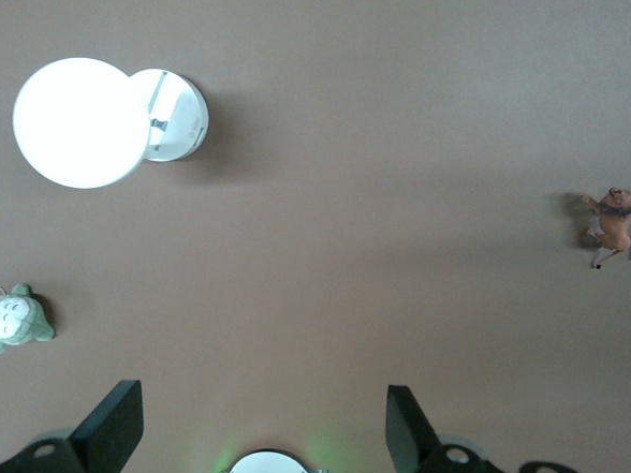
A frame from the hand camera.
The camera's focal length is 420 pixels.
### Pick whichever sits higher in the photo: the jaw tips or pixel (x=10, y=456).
the jaw tips

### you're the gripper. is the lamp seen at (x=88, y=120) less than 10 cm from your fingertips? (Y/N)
N

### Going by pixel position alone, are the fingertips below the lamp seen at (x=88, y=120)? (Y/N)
Y

